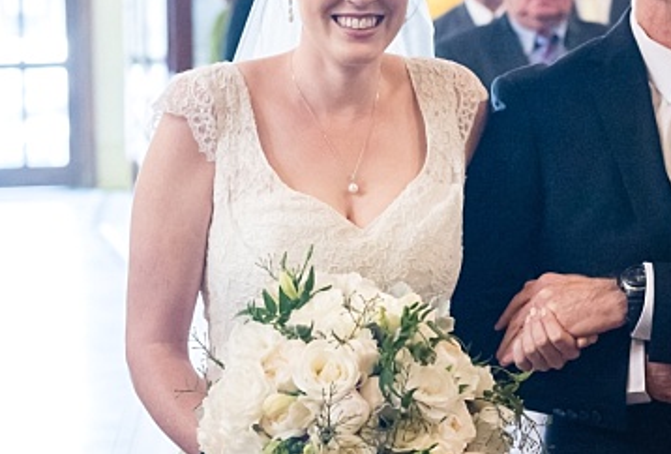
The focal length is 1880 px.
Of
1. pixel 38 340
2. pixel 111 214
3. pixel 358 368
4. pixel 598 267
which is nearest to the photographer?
pixel 358 368

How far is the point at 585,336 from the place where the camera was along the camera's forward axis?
9.22 feet

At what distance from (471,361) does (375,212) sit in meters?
0.27

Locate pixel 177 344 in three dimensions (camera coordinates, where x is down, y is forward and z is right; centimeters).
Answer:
(18, 284, -24)

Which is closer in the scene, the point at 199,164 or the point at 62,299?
the point at 199,164

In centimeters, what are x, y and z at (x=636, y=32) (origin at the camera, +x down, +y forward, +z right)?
(-30, 292, 47)

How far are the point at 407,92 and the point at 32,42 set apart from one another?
1192 cm

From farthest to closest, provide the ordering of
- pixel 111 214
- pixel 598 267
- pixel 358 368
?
pixel 111 214 → pixel 598 267 → pixel 358 368

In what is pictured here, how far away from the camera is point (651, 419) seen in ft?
9.53

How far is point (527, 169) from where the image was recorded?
2.89 meters

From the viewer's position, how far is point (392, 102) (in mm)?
2893

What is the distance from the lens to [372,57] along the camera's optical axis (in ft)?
9.12

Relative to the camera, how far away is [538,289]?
9.33 ft

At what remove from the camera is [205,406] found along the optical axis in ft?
8.39

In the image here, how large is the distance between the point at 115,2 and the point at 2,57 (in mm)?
1051

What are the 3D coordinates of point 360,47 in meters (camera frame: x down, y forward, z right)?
(-0.26, 2.76, 0.04)

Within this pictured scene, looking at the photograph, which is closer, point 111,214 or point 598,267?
point 598,267

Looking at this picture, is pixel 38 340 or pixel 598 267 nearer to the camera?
pixel 598 267

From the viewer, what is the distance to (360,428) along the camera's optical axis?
8.01 ft

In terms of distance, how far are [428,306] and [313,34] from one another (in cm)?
47

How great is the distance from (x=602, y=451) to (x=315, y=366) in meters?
0.68

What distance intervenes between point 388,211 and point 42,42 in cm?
1207

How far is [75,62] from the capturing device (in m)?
14.7
